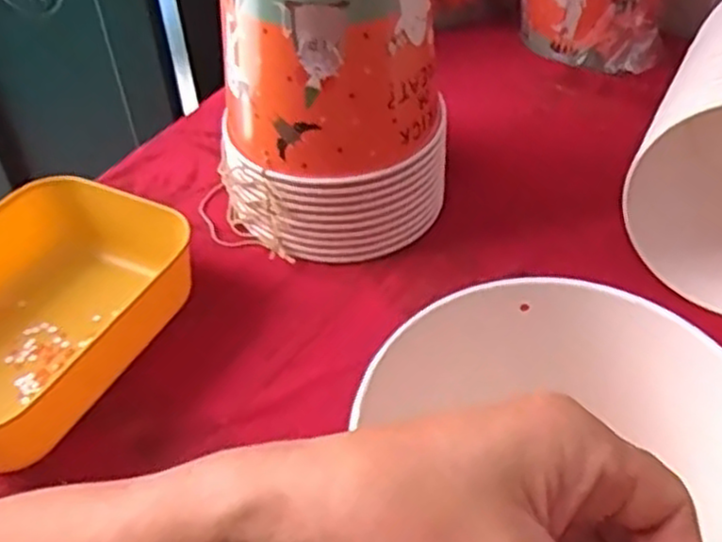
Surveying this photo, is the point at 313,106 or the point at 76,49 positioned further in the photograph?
the point at 76,49

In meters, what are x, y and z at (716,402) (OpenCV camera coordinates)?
(0.141, 0.052, 0.292)

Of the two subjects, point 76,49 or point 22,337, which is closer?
point 22,337

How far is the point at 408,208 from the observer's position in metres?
0.546

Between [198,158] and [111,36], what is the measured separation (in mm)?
179

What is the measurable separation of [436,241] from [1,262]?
0.309m

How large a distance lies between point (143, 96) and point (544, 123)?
40.5 centimetres

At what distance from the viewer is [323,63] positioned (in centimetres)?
44.9

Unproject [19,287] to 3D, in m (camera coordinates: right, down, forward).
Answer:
(-0.239, 0.011, 0.538)

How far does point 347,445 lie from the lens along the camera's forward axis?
0.743 feet

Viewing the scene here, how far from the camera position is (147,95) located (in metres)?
0.767

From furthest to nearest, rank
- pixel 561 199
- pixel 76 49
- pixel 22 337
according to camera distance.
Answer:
1. pixel 76 49
2. pixel 561 199
3. pixel 22 337

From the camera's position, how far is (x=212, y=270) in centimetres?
54.5

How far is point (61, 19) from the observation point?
0.742 metres

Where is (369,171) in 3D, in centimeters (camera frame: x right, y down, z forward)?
(0.6, -6.8, 50.0)

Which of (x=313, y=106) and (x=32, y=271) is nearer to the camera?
(x=313, y=106)

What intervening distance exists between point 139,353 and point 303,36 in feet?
0.728

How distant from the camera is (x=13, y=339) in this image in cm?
50.5

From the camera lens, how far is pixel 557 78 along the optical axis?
734 mm

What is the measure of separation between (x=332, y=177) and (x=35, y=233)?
0.694 feet

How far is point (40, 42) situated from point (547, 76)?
52.0 centimetres

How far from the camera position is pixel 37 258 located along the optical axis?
53.9 centimetres

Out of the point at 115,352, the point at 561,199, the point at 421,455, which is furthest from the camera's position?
the point at 561,199
